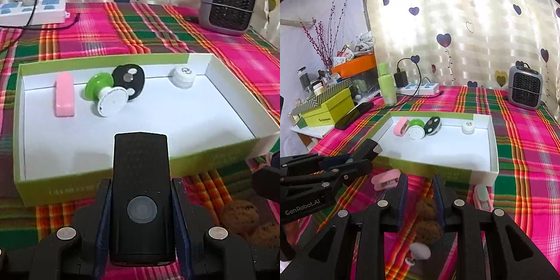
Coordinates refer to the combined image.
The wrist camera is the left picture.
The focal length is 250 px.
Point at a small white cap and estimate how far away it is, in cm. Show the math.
Pixel: (183, 78)
Edges: (171, 72), (193, 82)
Span in pixels = √((193 - 171)² + (82 - 72)²) = 24 px
Actual span ≈ 3.0 cm
Distance from the camera = focal length × actual span / span in pixels = 250 × 3.0 / 24 = 31.2 cm
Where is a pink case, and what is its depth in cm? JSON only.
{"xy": [65, 100], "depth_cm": 22.5}
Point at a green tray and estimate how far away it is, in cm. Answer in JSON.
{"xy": [87, 144], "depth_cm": 22.0}
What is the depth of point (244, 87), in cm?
26.6
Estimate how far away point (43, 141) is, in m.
0.213
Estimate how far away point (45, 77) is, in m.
0.254
